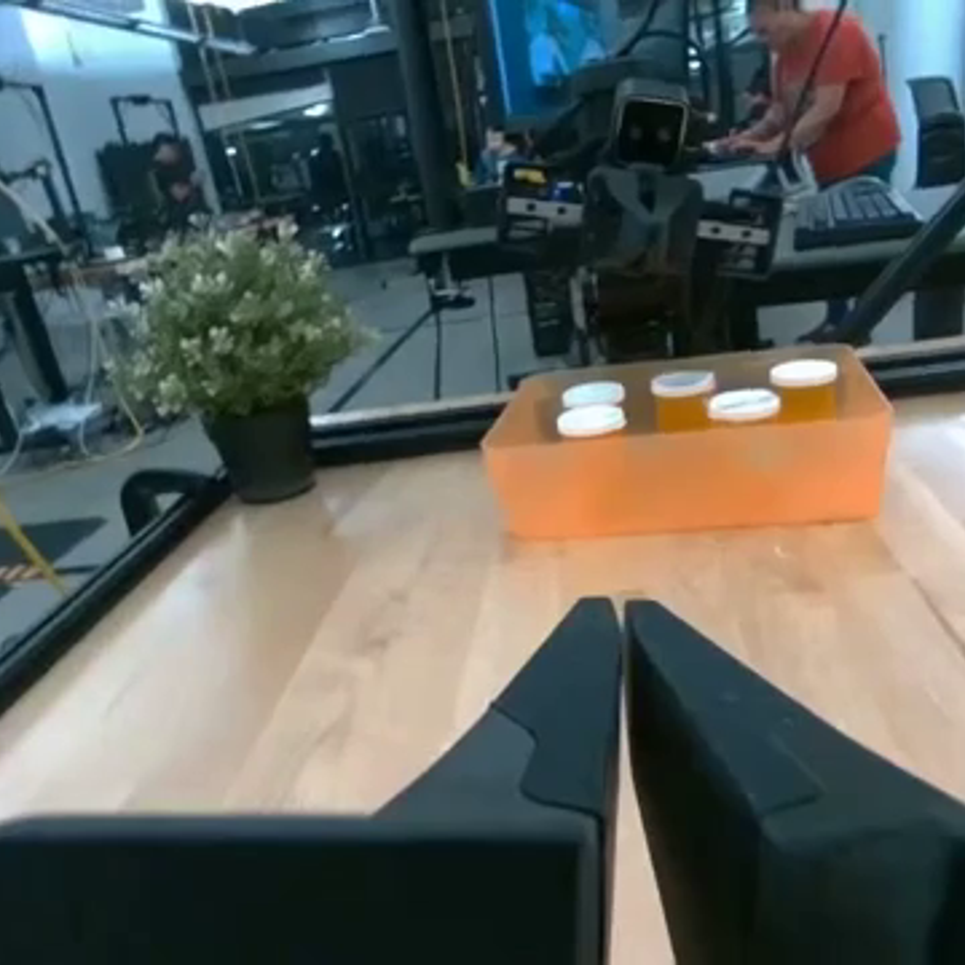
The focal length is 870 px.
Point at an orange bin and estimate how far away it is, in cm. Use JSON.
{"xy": [639, 481], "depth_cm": 53.6}
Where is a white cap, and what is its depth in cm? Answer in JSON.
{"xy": [754, 403], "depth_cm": 55.4}
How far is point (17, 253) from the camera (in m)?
3.712
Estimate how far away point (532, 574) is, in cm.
52.3
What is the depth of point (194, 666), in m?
0.481
